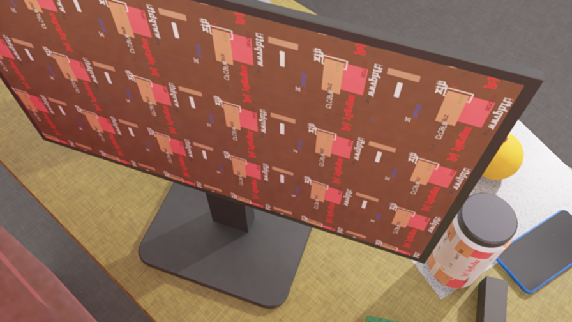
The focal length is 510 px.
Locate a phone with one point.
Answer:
(539, 252)

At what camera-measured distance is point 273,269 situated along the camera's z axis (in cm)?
69.1

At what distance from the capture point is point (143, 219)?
741mm

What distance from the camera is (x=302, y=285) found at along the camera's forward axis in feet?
2.261

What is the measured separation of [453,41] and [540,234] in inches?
60.31

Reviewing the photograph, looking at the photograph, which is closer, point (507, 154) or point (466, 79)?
point (466, 79)

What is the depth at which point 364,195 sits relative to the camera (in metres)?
0.506

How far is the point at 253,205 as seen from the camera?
2.022 ft

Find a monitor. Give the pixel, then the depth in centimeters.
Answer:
(263, 126), 46.9 centimeters

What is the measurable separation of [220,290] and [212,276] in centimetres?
2.1

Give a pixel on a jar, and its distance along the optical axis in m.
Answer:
(473,240), 0.572 m

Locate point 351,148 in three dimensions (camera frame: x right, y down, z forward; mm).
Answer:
(58, -11, 449)

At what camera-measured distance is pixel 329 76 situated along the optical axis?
38.3cm

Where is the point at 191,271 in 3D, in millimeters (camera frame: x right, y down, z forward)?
(-129, 150, 689)

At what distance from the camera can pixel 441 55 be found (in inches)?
13.03

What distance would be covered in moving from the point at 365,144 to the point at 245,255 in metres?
0.326

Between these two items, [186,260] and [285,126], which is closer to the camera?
[285,126]

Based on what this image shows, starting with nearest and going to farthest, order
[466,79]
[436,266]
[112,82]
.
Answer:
[466,79] → [112,82] → [436,266]

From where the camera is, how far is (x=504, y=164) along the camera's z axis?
0.729m

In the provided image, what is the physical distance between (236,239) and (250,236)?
0.066ft
